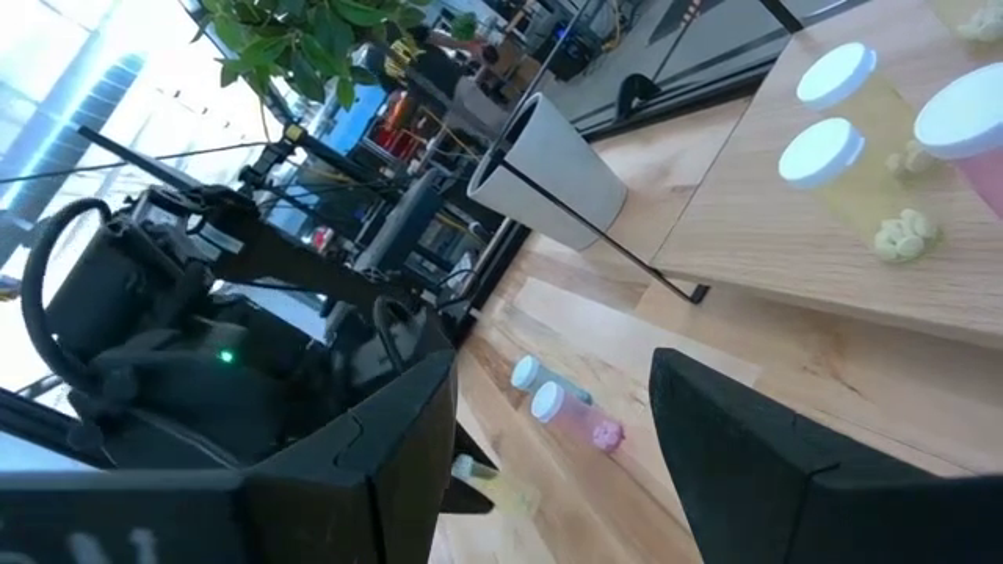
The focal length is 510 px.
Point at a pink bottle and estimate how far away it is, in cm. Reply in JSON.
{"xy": [558, 408], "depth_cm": 33.2}
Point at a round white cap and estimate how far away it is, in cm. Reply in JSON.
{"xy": [823, 151], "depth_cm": 17.9}
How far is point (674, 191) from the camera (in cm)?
47.3
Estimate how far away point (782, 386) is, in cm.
26.6
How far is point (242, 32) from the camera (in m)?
0.470
